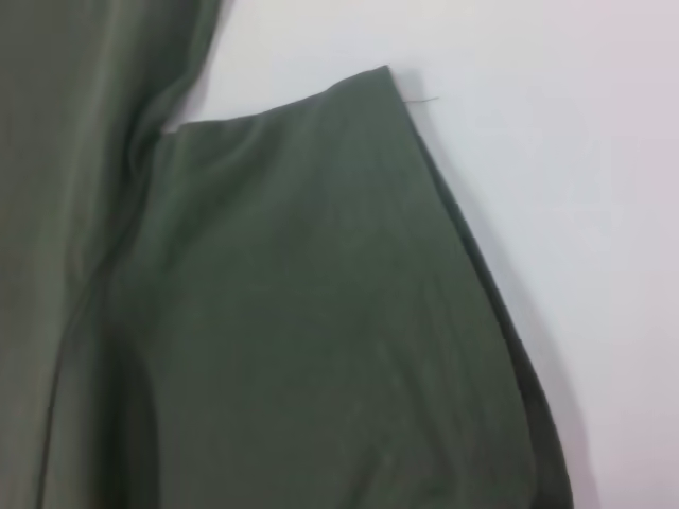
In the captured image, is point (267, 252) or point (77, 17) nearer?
point (267, 252)

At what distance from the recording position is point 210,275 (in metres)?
0.26

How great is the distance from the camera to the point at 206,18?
27.4 centimetres

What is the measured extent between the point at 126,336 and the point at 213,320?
36mm

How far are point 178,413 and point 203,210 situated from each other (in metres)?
0.08

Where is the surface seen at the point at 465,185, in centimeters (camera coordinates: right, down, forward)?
(4.5, -2.7, 24.0)

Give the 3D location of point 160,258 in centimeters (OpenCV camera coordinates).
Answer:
(-7.5, 0.0, 26.2)

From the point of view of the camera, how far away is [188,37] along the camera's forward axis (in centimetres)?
27.8

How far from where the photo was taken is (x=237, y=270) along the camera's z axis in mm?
259

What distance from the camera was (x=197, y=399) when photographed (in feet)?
0.82

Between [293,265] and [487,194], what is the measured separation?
80 millimetres

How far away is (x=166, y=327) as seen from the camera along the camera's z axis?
0.853 feet

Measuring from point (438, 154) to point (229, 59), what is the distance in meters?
0.10

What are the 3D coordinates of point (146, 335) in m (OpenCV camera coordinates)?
(-0.080, 0.032, 0.260)

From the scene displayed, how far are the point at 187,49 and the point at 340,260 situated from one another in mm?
114

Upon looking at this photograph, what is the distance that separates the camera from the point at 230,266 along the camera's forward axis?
0.26 metres

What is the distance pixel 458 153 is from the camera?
0.796 ft

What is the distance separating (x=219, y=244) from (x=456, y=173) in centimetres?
9.9

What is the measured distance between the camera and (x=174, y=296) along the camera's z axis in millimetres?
261
